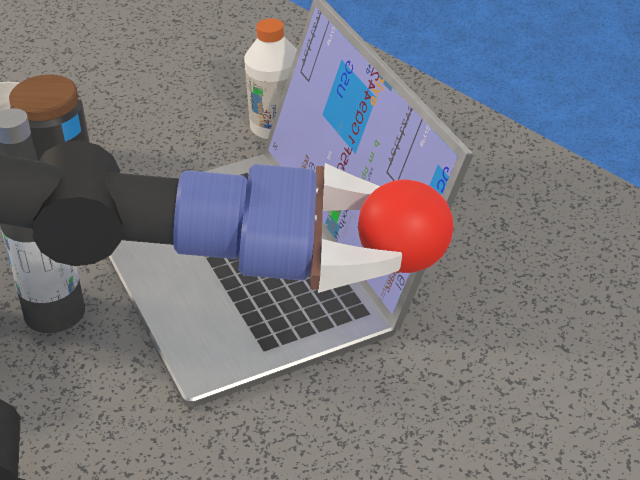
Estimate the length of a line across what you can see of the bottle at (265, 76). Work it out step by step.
Physical size ≈ 4.7 cm
Edge pixels: (245, 70), (285, 83)
Size in pixels = sqrt((285 - 245)^2 + (83 - 70)^2) = 42 px
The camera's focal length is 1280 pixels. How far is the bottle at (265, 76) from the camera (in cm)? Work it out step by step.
Depth = focal length * physical size / size in pixels = 1280 * 4.7 / 42 = 143.2 cm
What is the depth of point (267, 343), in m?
1.19
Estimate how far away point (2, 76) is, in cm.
159.3
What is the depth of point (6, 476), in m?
0.95
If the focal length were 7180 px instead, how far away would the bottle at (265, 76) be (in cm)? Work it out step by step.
Depth = focal length * physical size / size in pixels = 7180 * 4.7 / 42 = 803.5 cm
